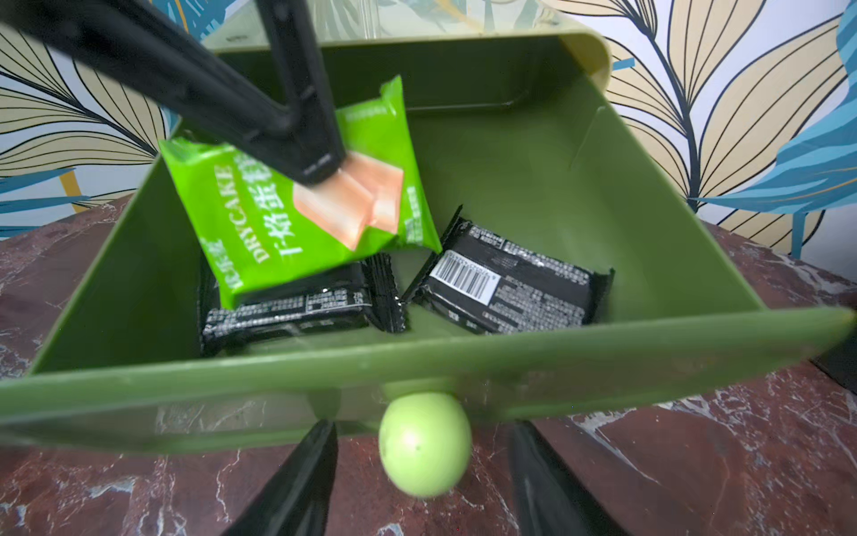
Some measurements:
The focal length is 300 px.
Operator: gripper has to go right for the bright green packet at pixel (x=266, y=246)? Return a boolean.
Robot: False
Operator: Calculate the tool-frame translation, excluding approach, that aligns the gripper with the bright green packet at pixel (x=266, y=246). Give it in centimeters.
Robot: Move 4.9 centimeters left and 5.1 centimeters up.
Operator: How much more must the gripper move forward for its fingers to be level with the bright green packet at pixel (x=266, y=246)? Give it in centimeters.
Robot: That'd be 2.3 centimeters.
